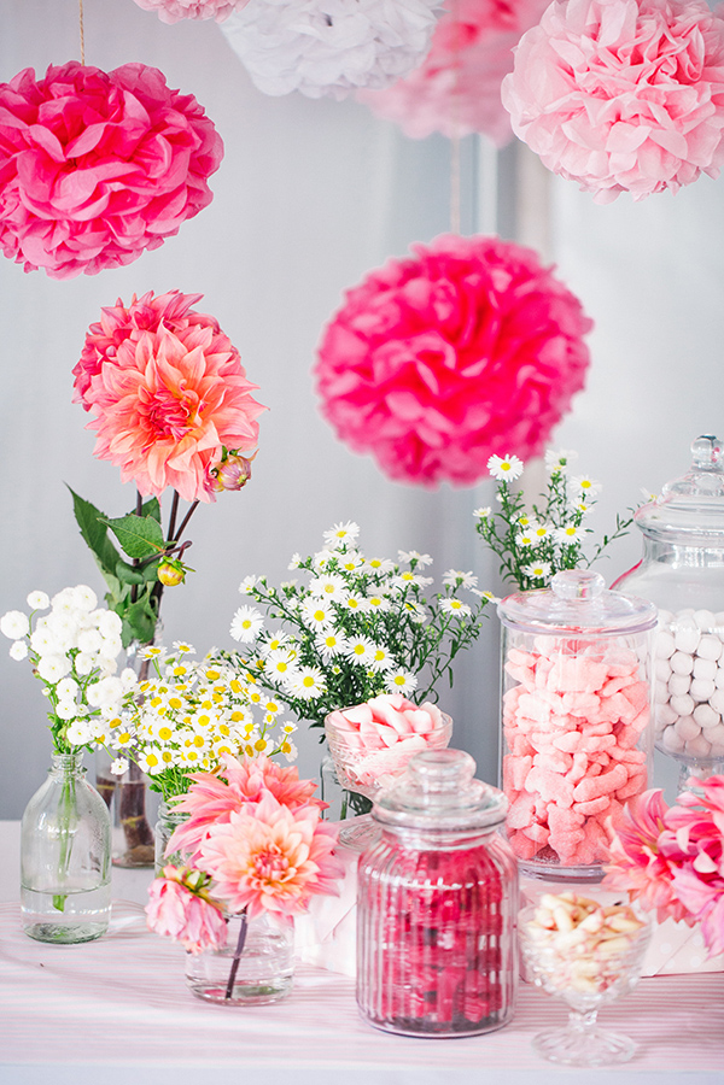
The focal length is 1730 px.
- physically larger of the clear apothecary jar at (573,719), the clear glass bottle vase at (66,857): clear apothecary jar
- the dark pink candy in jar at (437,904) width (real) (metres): 0.10
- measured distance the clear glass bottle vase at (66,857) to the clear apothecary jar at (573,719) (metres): 0.39
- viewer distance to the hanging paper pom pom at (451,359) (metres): 1.31
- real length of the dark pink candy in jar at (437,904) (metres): 0.19
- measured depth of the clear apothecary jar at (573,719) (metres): 1.25
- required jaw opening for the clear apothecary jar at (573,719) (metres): 0.11
